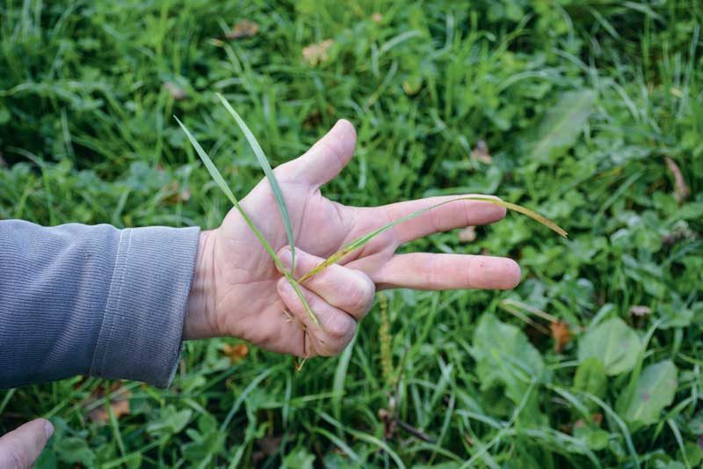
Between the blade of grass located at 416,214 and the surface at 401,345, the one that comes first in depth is the blade of grass located at 416,214.
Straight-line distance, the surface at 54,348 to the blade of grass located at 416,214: 9.1 inches.
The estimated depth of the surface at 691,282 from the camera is 31.4 inches.
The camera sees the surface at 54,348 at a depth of 24.4 inches.
